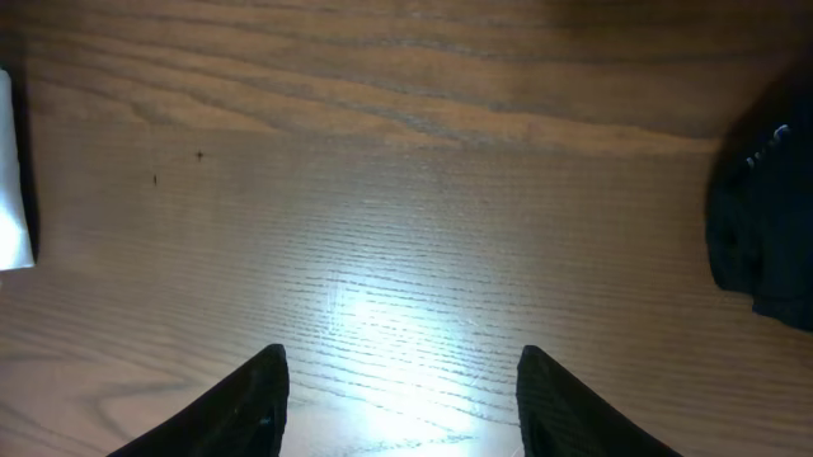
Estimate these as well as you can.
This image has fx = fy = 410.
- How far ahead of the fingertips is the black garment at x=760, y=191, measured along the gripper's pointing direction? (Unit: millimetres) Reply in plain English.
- Projected onto the approach axis, the distance from the fingertips to the black garment at x=760, y=191 comes to 93 millimetres.
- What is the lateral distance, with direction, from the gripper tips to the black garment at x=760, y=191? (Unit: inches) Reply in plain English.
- The arm's lateral step to align the jaws with the black garment at x=760, y=191 is 5.9 inches right.
